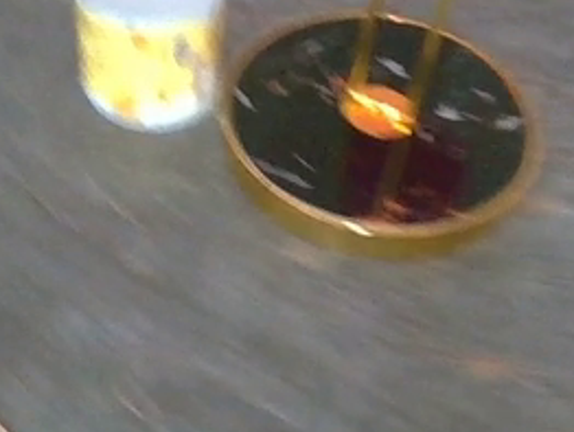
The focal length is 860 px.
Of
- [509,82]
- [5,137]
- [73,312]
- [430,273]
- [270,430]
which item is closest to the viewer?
[270,430]

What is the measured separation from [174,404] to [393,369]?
3.65 inches

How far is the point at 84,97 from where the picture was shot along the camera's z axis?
17.56 inches

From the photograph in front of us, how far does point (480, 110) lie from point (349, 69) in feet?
0.228

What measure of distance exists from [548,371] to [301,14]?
25.3cm

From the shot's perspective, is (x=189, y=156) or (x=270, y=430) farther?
(x=189, y=156)

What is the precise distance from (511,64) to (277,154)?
0.169 metres

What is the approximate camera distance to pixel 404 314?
0.378 meters

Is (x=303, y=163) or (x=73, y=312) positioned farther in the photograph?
(x=303, y=163)

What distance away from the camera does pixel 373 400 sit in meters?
0.350

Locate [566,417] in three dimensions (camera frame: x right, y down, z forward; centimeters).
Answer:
(11.4, 8.3, 35.4)

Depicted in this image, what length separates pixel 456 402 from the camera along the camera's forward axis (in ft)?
1.159

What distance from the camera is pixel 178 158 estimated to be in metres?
0.425

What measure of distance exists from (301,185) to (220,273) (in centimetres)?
5.5

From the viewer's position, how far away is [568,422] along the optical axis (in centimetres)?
35.3

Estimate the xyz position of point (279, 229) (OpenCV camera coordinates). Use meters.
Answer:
(-0.004, 0.006, 0.403)

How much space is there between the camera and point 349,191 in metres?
0.395

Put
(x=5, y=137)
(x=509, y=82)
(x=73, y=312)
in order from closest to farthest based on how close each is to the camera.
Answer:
(x=73, y=312)
(x=5, y=137)
(x=509, y=82)

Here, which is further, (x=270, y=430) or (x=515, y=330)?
(x=515, y=330)

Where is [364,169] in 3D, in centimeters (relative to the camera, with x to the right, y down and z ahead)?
(3.6, -2.1, 40.5)

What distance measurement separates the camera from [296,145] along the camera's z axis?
1.345 feet

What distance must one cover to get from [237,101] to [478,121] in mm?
120

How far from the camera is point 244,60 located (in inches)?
17.54
